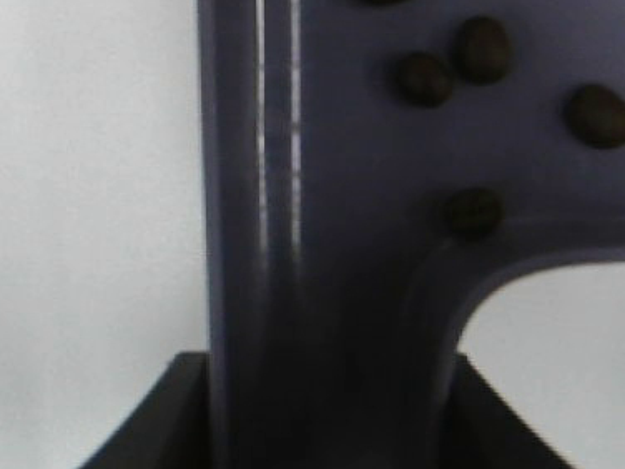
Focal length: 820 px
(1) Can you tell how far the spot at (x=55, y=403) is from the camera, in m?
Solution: 0.184 m
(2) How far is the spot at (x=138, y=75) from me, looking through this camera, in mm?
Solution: 180 mm
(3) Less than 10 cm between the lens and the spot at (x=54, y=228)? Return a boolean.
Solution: false
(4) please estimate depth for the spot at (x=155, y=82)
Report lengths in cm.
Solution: 18.0 cm
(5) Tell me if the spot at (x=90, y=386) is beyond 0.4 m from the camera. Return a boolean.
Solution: false
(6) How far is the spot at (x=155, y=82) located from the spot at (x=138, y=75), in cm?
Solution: 0.4 cm
